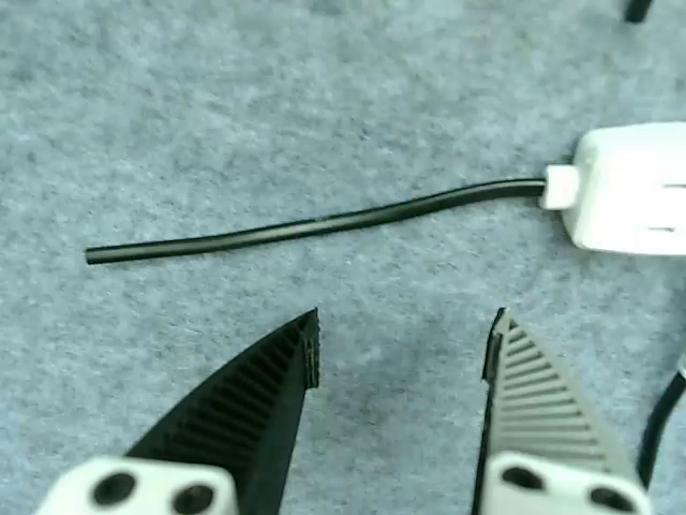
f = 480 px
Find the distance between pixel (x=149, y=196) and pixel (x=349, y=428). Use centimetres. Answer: ~11.2 centimetres
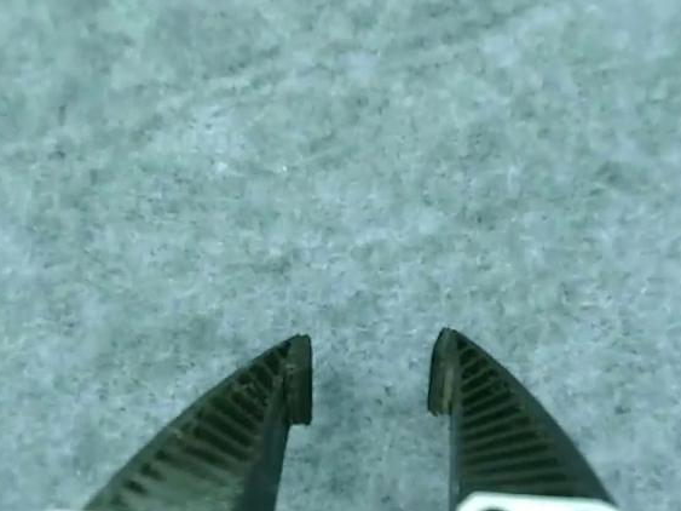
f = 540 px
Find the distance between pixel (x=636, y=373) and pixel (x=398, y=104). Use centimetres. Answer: ~8.3 centimetres
